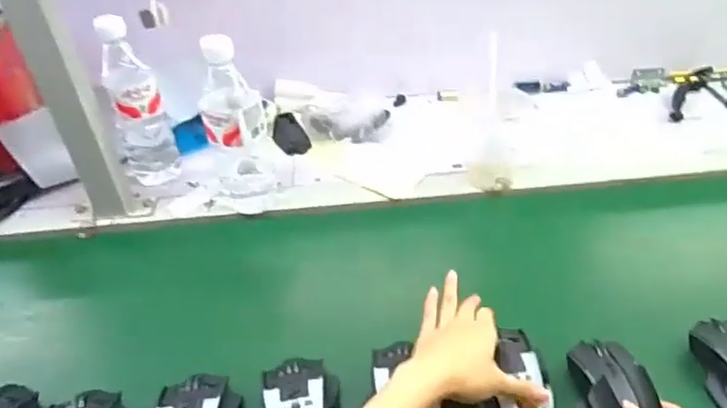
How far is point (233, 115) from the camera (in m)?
0.708
